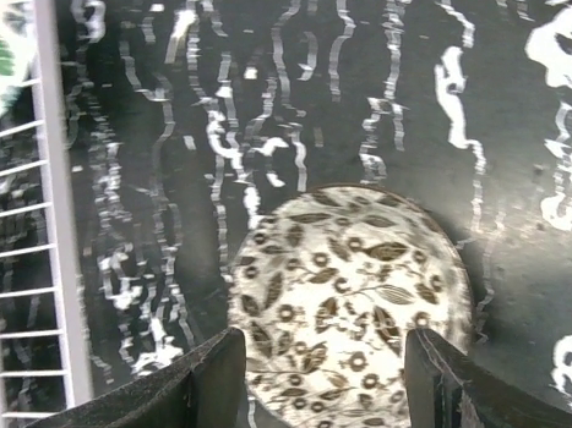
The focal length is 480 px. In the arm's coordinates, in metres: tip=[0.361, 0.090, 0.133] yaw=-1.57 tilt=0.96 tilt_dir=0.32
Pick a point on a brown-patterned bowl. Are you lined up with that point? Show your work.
Brown-patterned bowl: pixel (348, 268)
Going straight down, the gripper lands at: (414, 316)
Gap right in the picture ≈ -0.036 m
Gap up in the picture ≈ 0.025 m
Picture right, in the arm's axes = (cos(yaw), sin(yaw)) = (cos(-1.57), sin(-1.57)) = (0.001, -1.000)
Picture up, in the arm's axes = (-sin(yaw), cos(yaw)) = (1.000, 0.001)
Move = gap right * picture right + gap up * picture up = -0.036 * (0.001, -1.000) + 0.025 * (1.000, 0.001) = (0.025, 0.036) m
Goal = tip + move = (0.361, 0.090) + (0.025, 0.036) = (0.386, 0.126) m
Length of the move = sqrt(0.025^2 + 0.036^2) = 0.044 m
Lined up (within 0.02 m)? 0.044 >= 0.02, so no
